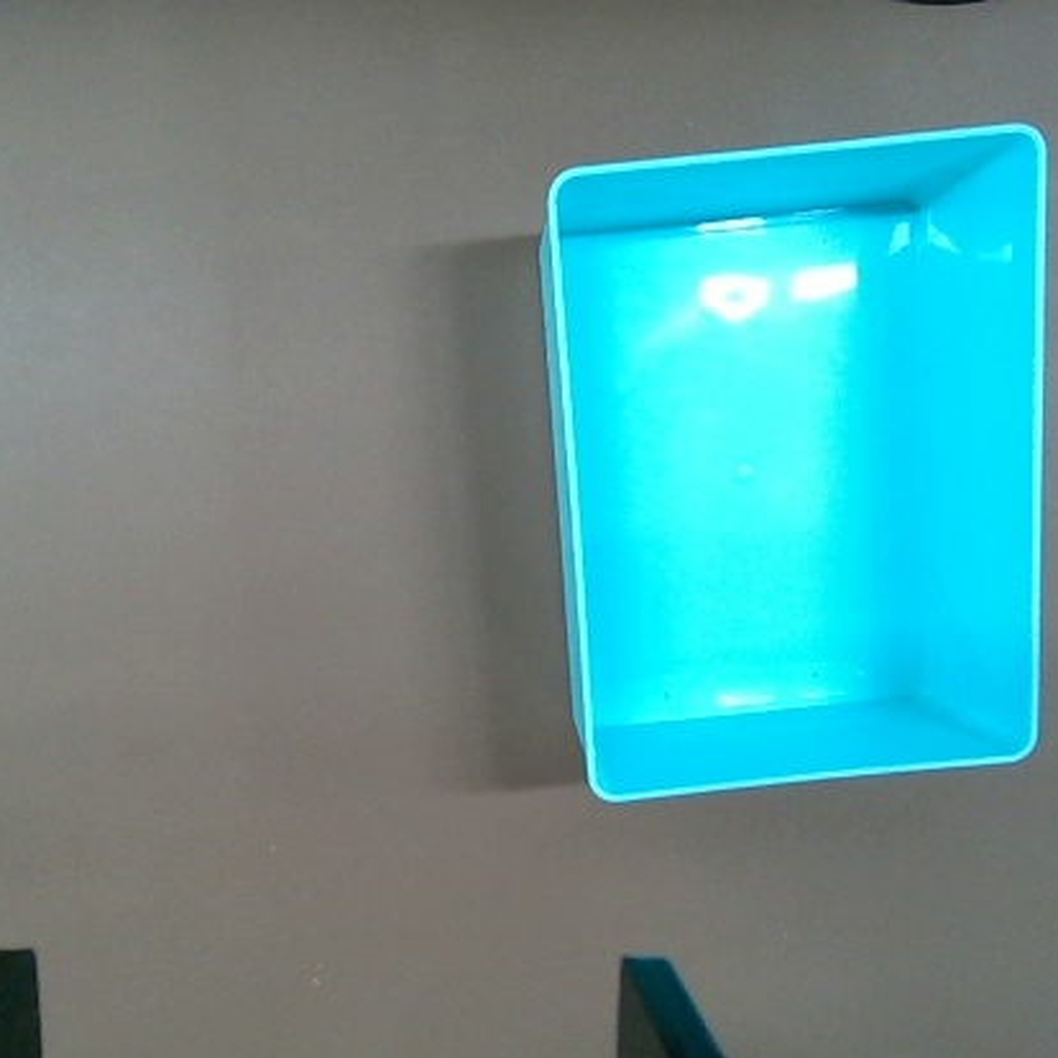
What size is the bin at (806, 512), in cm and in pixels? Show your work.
Physical size: about 32.2 cm
Opposite edges: (788, 149), (837, 779)
Apparent size = sqrt((837 - 788)^2 + (779 - 149)^2) = 632 px
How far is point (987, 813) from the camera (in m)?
0.636
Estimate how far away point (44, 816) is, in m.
0.632
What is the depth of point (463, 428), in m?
0.591
